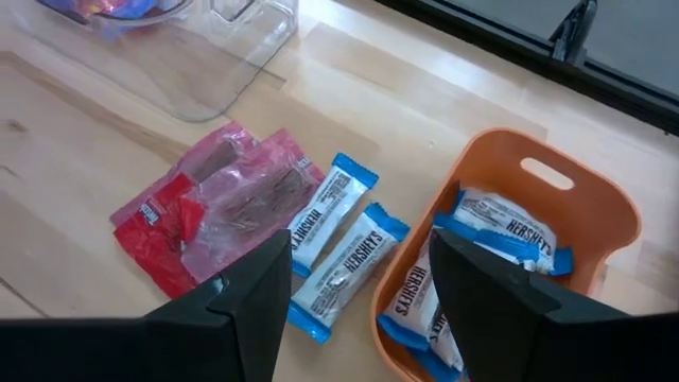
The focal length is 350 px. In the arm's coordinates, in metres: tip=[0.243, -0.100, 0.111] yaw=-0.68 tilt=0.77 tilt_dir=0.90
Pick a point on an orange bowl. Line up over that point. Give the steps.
Orange bowl: at (578, 207)
Going straight down, the gripper lands at: (357, 293)
Error right in the image ~ 0.138 m
Error up in the image ~ 0.049 m
Image right, in the arm's axes = (cos(yaw), sin(yaw)) = (cos(-0.68), sin(-0.68)) = (0.778, -0.629)
Image up, in the arm's axes = (-sin(yaw), cos(yaw)) = (0.629, 0.778)
Move = error right * image right + error up * image up = 0.138 * (0.778, -0.629) + 0.049 * (0.629, 0.778) = (0.138, -0.049) m
New position = tip + move = (0.243, -0.100) + (0.138, -0.049) = (0.381, -0.149) m
Distance to move = sqrt(0.138**2 + (-0.049)**2) = 0.146 m
Already lined up (within 0.02 m)? 0.146 >= 0.02, so no
